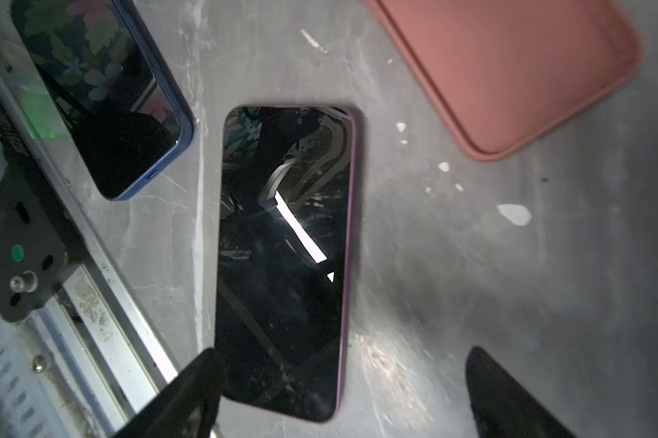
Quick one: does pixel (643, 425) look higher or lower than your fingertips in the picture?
Lower.
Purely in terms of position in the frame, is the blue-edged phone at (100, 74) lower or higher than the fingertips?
Higher.
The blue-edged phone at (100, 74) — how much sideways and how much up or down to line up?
Left: 14.2 centimetres, up: 7.4 centimetres.
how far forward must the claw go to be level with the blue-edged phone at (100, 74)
Approx. 12.4 centimetres.
